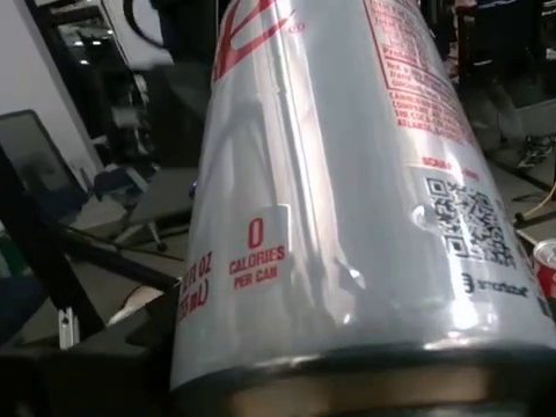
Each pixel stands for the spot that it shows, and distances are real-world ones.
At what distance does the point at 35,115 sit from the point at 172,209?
8.182 ft

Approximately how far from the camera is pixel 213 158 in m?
0.08

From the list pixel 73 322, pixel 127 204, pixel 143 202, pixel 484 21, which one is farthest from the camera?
pixel 127 204

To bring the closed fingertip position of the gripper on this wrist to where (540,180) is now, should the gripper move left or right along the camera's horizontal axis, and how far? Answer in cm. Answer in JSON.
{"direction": "right", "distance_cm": 175.8}

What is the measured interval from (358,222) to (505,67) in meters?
2.44

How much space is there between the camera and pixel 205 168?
0.09 metres

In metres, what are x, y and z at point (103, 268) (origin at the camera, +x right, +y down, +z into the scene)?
(-0.266, 0.092, 0.605)

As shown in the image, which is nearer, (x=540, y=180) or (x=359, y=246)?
(x=359, y=246)

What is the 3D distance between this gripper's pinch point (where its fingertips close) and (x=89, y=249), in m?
0.57

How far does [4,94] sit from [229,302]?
3578 millimetres

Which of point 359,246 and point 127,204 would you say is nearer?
point 359,246

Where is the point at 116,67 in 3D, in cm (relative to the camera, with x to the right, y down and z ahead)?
(-133.8, -117.7, 326.9)

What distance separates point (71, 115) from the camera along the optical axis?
10.519 feet

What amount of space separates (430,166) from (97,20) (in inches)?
147.07

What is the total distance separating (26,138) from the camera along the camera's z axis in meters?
2.87

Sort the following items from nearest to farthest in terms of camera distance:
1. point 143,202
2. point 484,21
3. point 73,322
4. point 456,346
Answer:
point 456,346 → point 73,322 → point 143,202 → point 484,21

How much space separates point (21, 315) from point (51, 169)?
1663 mm

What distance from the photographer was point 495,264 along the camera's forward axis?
0.06 m

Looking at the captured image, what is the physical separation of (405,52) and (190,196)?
3.348 ft

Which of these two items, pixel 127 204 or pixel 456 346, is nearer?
pixel 456 346

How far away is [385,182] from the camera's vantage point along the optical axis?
0.07 metres

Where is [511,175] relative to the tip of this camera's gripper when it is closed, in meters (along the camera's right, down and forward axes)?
(1.651, -0.256, 2.416)

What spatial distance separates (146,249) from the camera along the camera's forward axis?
9.648ft

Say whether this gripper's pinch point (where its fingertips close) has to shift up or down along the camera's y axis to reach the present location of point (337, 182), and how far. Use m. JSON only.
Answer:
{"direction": "up", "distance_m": 0.023}

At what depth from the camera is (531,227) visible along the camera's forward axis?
6.457 ft

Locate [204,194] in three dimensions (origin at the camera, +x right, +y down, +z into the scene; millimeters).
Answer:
(-15, -3, 81)

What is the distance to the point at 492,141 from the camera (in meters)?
2.91
